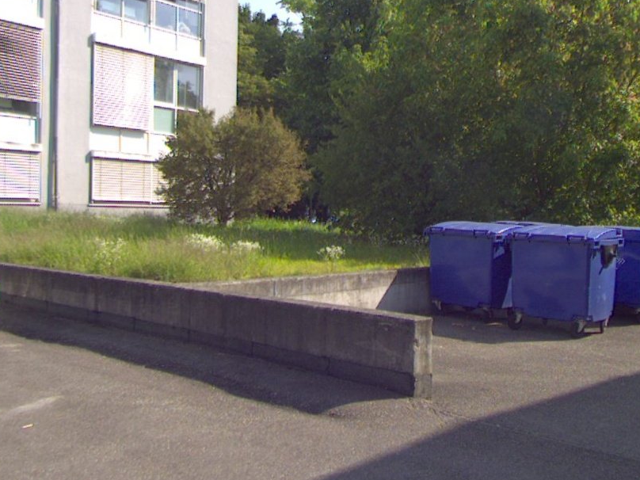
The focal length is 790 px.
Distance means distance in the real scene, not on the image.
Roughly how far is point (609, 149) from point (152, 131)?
13.8 m

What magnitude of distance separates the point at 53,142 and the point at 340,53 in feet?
26.9

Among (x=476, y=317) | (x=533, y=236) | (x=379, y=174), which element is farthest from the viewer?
(x=379, y=174)

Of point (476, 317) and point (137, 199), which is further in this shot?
point (137, 199)

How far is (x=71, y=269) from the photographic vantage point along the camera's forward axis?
9.52m

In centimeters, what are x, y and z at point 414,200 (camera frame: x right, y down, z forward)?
(188, -75, 1573)

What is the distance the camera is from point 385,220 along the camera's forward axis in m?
16.0

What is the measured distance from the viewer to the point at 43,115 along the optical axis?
66.8 ft

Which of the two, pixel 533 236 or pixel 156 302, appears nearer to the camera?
pixel 156 302

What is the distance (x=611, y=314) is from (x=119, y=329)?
20.3ft

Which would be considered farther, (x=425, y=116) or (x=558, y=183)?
(x=558, y=183)

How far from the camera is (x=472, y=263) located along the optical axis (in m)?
10.9

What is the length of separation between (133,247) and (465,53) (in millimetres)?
9802

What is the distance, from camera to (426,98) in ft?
49.9

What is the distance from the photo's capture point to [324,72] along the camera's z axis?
33.6 m

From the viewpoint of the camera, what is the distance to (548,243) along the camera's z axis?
33.1 feet

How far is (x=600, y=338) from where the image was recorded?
31.6 ft

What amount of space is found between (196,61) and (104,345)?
714 inches

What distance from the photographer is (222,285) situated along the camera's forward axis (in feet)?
27.9

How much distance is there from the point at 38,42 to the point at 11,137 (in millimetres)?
2551

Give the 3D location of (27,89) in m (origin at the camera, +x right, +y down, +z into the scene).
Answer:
(-7.80, -3.87, 20.69)

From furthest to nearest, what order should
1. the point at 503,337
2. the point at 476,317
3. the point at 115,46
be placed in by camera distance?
the point at 115,46 > the point at 476,317 > the point at 503,337

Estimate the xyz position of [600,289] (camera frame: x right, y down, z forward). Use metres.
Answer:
(3.47, 0.59, 9.83)
